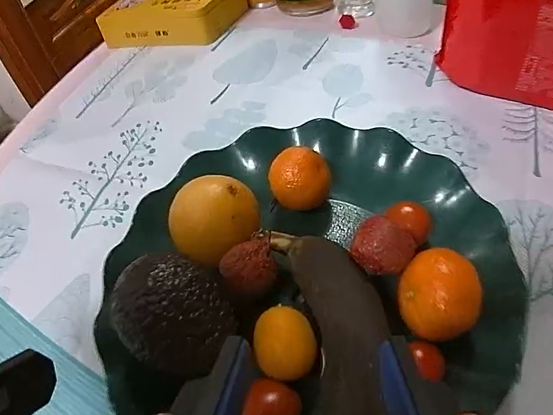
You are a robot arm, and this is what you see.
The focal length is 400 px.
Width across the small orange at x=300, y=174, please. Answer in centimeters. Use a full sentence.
The span of the small orange at x=300, y=174 from edge to edge is 3.7 cm.
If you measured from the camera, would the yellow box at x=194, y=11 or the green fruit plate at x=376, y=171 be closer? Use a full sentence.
Between the green fruit plate at x=376, y=171 and the yellow box at x=194, y=11, the nearer to the camera turns out to be the green fruit plate.
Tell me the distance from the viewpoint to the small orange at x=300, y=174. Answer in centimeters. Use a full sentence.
Relative to the camera, the small orange at x=300, y=174 sits at a depth of 23.3 cm.
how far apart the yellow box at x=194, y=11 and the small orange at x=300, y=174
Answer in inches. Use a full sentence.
The distance separating the yellow box at x=194, y=11 and the small orange at x=300, y=174 is roughly 10.7 in.
